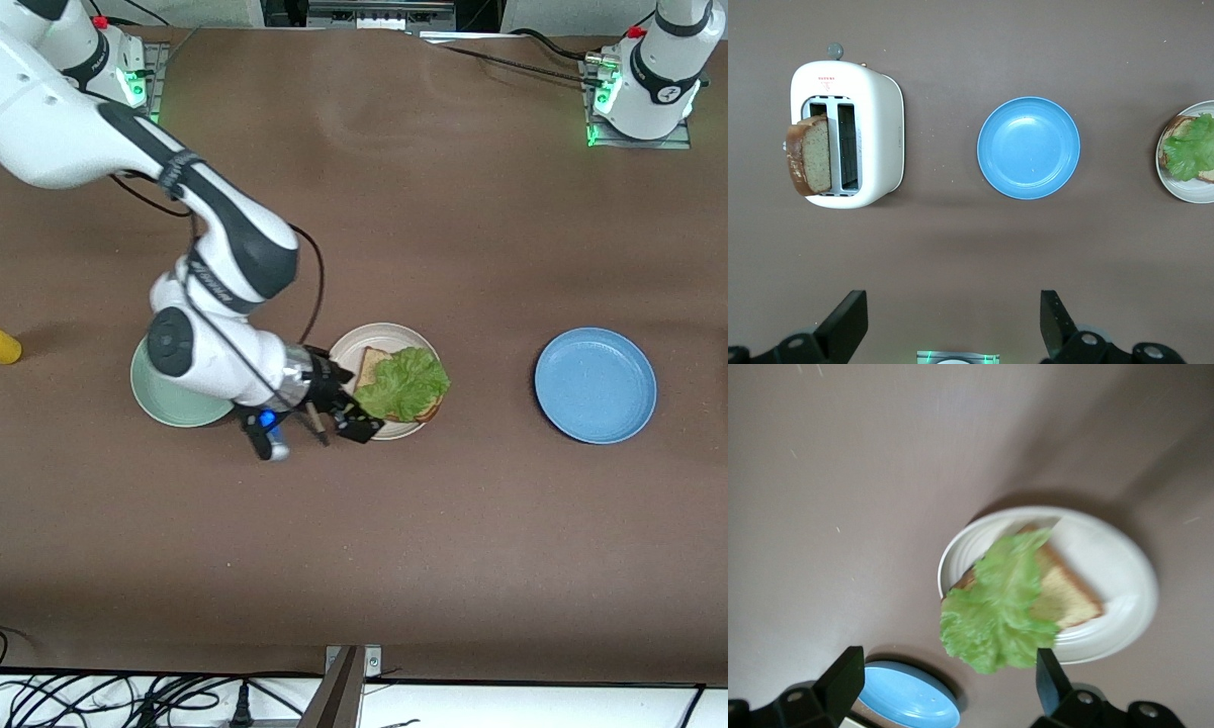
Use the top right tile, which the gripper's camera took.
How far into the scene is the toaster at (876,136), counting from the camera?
Approximately 0.443 metres.
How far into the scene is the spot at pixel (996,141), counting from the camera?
Approximately 0.583 metres.
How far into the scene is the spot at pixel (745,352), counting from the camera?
Approximately 0.099 metres.
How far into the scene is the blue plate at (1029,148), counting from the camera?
Approximately 0.586 metres.
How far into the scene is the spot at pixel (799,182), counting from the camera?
Approximately 0.382 metres.
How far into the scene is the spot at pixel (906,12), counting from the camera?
Approximately 0.549 metres.
